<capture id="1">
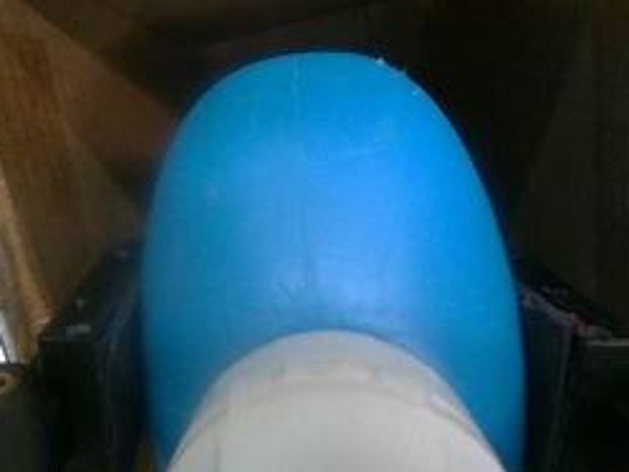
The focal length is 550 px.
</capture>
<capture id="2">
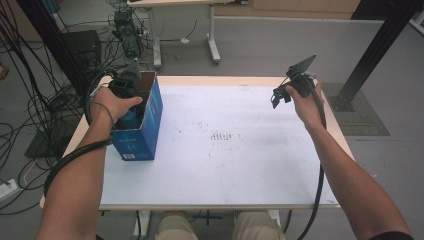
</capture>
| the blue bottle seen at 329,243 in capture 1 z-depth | 76 millimeters |
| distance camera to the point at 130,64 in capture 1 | 168 millimeters |
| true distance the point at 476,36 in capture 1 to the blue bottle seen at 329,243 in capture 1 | 147 millimeters |
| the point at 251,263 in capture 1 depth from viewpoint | 76 millimeters |
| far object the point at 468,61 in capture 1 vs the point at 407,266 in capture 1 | the point at 468,61 in capture 1 |
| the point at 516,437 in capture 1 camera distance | 83 millimeters |
